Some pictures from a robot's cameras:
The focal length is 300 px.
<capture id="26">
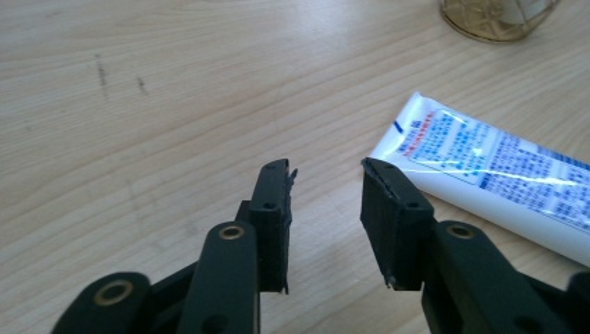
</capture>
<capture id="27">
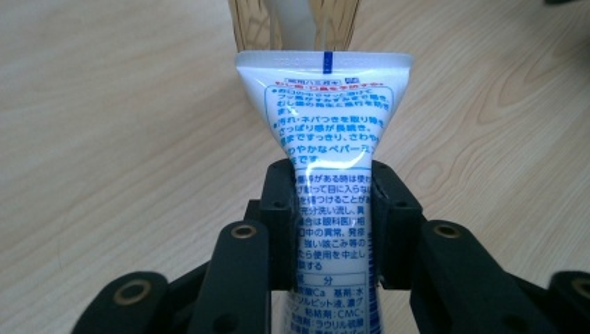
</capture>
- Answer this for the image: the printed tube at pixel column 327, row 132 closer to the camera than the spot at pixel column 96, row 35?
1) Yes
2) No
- 1
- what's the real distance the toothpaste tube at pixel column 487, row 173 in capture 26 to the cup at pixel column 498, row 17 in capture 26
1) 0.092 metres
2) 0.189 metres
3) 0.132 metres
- 3
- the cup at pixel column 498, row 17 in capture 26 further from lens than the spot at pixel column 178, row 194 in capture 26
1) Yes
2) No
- 1
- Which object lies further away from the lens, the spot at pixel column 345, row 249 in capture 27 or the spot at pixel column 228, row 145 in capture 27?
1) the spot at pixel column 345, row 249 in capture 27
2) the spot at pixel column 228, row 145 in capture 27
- 2
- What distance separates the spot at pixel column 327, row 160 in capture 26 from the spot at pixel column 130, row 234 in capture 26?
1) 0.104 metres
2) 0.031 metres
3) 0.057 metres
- 1
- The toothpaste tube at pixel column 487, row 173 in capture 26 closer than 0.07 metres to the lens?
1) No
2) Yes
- 1
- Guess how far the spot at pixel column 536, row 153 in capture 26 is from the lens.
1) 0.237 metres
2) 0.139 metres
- 2
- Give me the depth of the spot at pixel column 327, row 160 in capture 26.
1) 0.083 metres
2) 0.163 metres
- 2
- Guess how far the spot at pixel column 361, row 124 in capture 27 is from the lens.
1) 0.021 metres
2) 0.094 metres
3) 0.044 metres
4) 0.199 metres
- 2
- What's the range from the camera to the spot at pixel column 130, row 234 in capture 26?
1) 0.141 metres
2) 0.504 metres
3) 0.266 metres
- 1
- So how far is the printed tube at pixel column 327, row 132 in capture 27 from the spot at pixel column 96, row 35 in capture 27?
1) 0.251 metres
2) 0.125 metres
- 1
